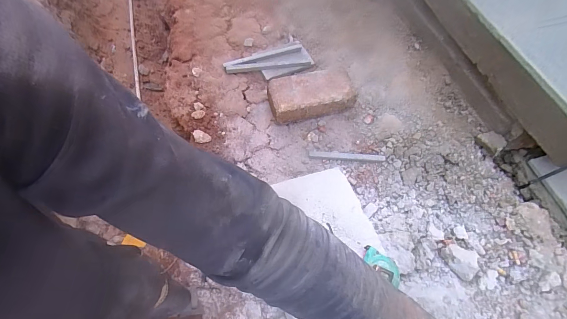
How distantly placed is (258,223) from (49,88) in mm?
154

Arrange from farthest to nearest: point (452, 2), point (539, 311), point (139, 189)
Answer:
1. point (452, 2)
2. point (539, 311)
3. point (139, 189)

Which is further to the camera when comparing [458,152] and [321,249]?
[458,152]

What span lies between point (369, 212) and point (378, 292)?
1.361 ft

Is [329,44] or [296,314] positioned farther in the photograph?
[329,44]

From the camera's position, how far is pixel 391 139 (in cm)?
72.2

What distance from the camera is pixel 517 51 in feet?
2.004

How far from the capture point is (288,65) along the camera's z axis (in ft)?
2.641

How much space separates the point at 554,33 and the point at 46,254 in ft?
3.089

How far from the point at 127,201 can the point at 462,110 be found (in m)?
0.820

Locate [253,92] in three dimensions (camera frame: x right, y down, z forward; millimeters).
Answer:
(-79, -176, 781)

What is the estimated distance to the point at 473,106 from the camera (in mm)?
761

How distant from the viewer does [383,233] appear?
2.032ft

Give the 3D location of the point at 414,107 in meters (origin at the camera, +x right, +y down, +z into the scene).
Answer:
(0.341, -0.135, 0.771)

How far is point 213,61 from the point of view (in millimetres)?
811

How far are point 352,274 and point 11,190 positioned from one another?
0.764 feet

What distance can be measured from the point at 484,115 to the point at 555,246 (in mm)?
318

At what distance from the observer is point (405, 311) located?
25.7 centimetres

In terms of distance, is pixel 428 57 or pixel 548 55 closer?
pixel 548 55

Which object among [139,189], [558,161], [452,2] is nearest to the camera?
[139,189]

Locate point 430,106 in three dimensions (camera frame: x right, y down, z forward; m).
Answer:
(0.383, -0.138, 0.771)

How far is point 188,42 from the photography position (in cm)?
83.0

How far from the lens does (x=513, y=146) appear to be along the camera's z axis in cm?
70.4
